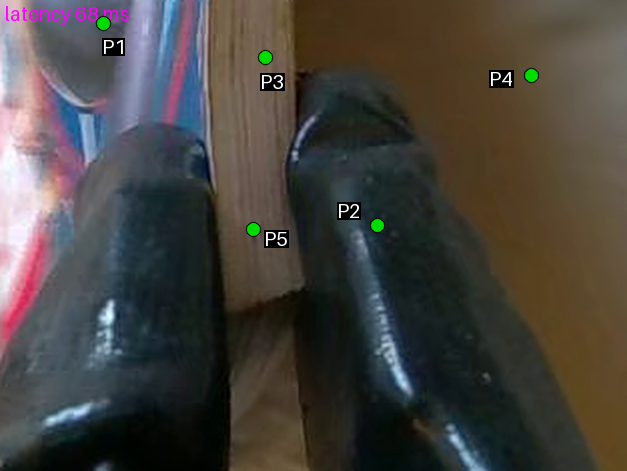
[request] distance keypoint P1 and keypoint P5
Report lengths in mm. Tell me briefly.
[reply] Roughly 76 mm in a straight line.
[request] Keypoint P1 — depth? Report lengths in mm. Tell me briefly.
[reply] 134 mm from the camera.
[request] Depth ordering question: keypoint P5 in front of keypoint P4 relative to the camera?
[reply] yes
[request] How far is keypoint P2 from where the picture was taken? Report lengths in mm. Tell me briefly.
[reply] Roughly 68 mm.
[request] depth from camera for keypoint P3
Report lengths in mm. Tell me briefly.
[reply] Roughly 82 mm.
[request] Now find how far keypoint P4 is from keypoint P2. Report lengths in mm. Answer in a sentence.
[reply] The distance is about 107 mm.
